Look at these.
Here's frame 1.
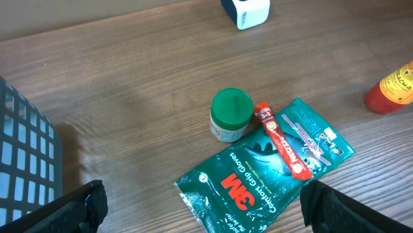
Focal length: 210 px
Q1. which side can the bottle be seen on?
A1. right

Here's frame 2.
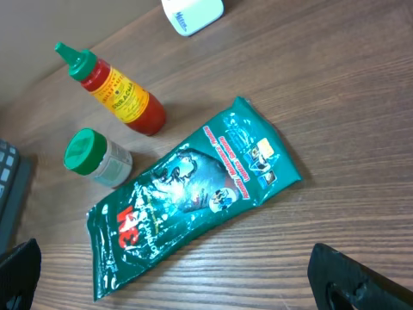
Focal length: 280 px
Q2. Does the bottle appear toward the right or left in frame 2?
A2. left

